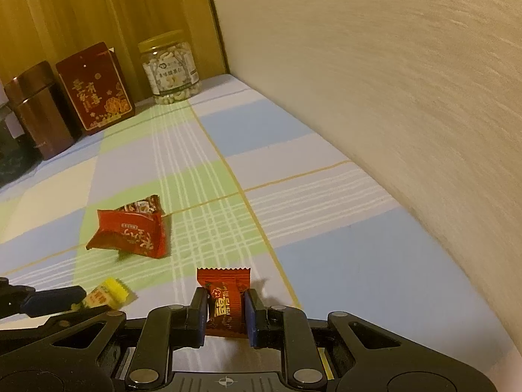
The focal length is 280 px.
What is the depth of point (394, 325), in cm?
14.1
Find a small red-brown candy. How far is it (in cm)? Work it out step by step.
Pixel: (226, 298)
Edge pixels: (223, 268), (223, 337)
Size in the image = 337 − 268 = 69 px
Real size ≈ 3.8 cm
Depth = focal length × real size ÷ size in the image = 280 × 3.8 ÷ 69 = 15.4 cm
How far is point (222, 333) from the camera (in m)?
0.14
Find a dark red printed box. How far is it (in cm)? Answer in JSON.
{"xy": [95, 88], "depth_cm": 44.8}
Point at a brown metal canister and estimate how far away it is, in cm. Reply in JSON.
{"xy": [37, 111], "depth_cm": 42.9}
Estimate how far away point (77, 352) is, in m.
0.06
